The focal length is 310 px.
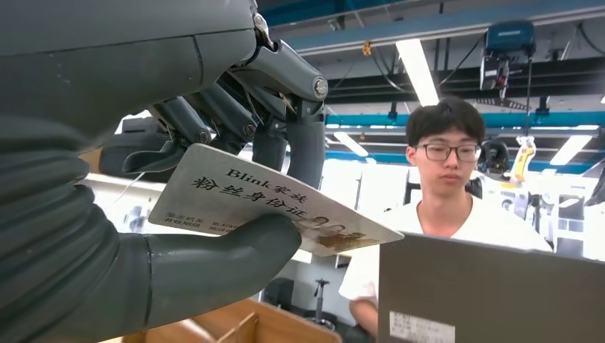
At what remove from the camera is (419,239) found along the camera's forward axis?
0.312 metres

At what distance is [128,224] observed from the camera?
931mm
